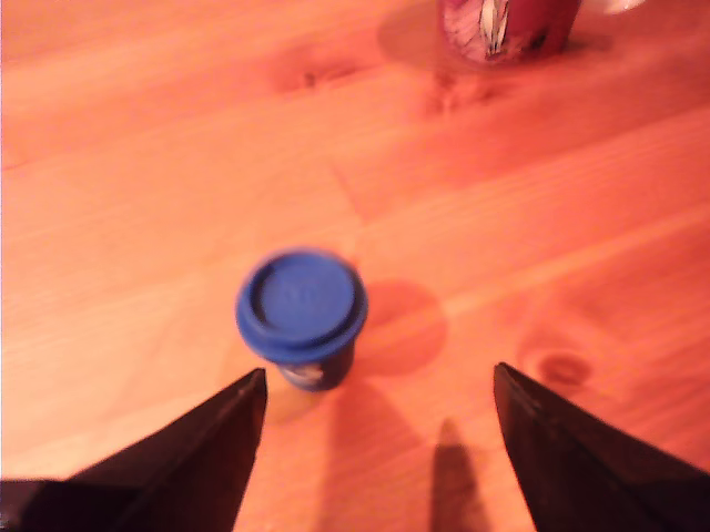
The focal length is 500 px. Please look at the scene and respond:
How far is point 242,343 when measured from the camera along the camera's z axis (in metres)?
0.173

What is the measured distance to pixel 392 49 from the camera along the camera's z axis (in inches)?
10.69

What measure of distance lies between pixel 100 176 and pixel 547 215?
19.3 centimetres

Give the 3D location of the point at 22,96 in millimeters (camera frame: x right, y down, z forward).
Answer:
(-176, -91, 263)

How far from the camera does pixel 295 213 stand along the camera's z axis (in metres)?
0.207

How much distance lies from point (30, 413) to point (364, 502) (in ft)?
0.364

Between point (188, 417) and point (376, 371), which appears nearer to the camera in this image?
point (188, 417)

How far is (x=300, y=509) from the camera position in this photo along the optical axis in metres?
0.142

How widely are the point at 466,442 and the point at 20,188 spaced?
0.214m

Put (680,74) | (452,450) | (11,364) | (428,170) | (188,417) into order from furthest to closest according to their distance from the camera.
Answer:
(680,74) > (428,170) > (11,364) > (452,450) > (188,417)

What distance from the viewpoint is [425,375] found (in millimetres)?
164

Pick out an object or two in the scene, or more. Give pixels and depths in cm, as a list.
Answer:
- table (133, 166): 22.8 cm
- blue capsule (303, 315): 13.1 cm

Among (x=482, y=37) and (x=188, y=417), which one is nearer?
(x=188, y=417)

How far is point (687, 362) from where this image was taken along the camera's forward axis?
0.531ft

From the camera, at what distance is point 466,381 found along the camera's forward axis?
16.2 centimetres

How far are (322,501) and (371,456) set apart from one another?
0.019 metres

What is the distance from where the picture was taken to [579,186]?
20.8cm

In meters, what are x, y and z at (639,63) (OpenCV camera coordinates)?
(0.142, -0.104, 0.253)
